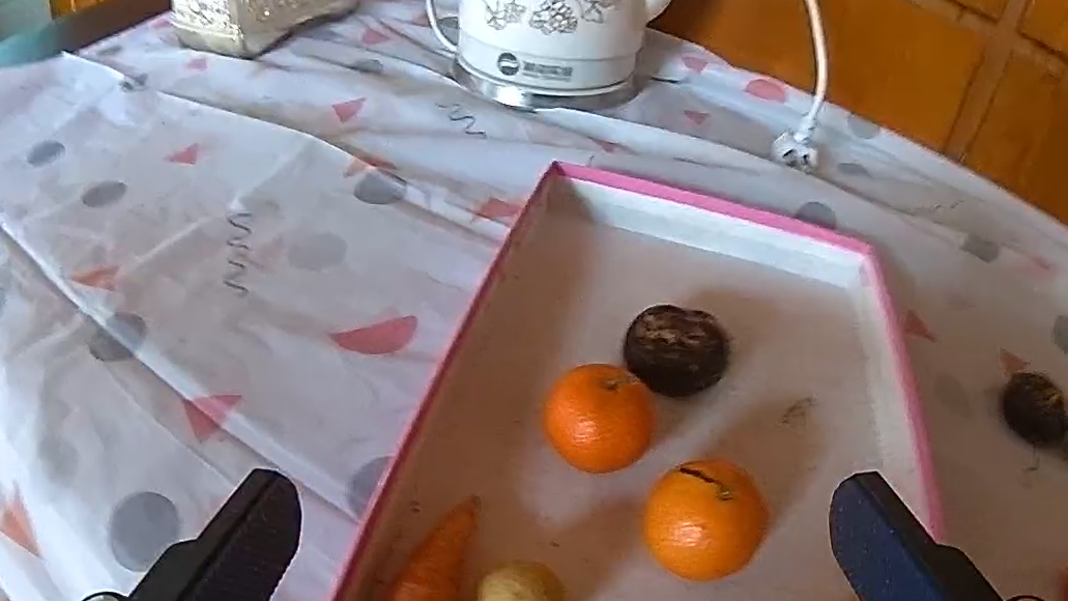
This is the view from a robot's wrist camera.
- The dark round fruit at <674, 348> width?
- roughly 4.4 cm
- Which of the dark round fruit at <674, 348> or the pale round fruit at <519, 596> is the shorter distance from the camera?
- the pale round fruit
